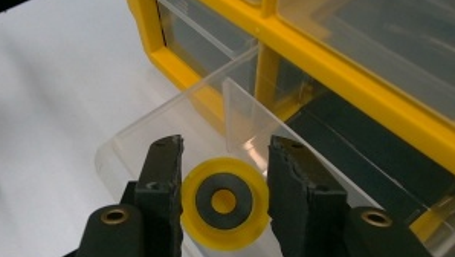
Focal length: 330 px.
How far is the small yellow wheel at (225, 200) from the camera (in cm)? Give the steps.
Real span ≈ 2.4 cm
Edge pixels: (225, 158), (225, 250)
Span in pixels = 250 - 158 = 92 px
Depth = focal length × real span / span in pixels = 330 × 2.4 / 92 = 8.6 cm
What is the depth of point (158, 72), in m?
0.319
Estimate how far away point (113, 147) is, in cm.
15.1
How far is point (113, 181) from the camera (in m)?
0.147
